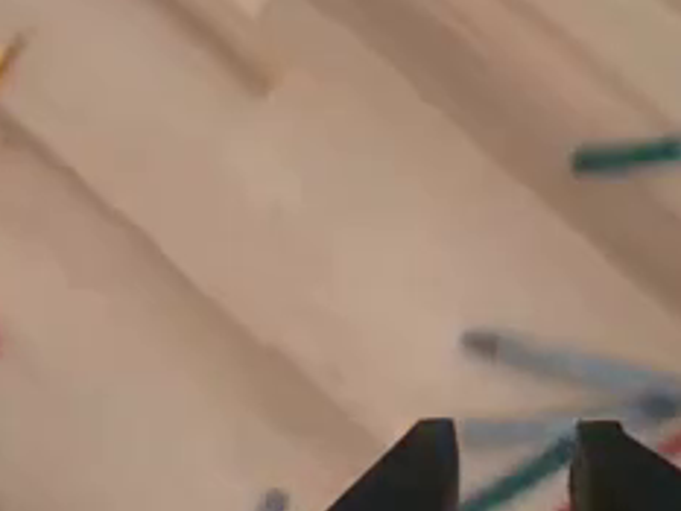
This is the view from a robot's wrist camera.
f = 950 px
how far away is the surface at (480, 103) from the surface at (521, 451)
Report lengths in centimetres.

approx. 13.2 centimetres

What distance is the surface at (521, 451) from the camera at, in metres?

approx. 0.344 metres

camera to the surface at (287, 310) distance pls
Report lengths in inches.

approx. 14.6 inches

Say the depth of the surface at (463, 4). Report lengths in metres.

approx. 0.365 metres

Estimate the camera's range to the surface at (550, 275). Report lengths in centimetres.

approx. 34.8 centimetres

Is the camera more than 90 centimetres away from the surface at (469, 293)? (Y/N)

N

